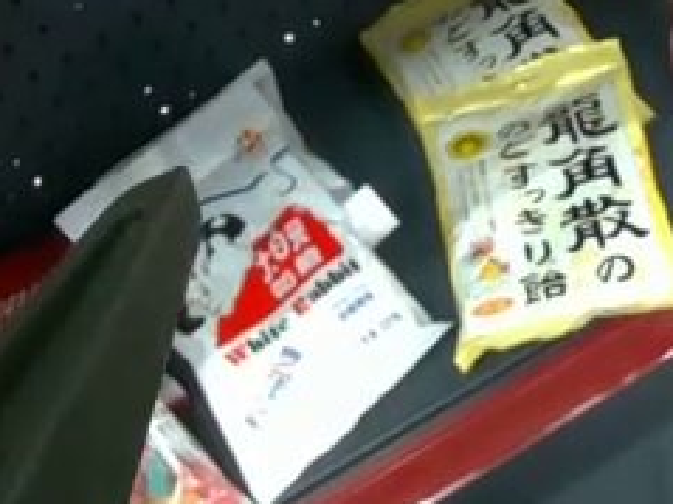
### Estimate how far from the lens the spot at pixel (651, 474) is.
It's about 82.0 cm away.

### Estimate how far from the lens the spot at pixel (328, 280) is.
It's about 52.4 cm away.

### Estimate how far from the lens the spot at pixel (387, 156) is.
It's about 60.0 cm away.

### Estimate how far from the lens the spot at pixel (468, 347) is.
It's about 48.9 cm away.

### Estimate how far from the lens the spot at pixel (381, 29) is.
It's about 64.7 cm away.

### Estimate how far from the lens the spot at pixel (299, 465) is.
It's about 50.9 cm away.

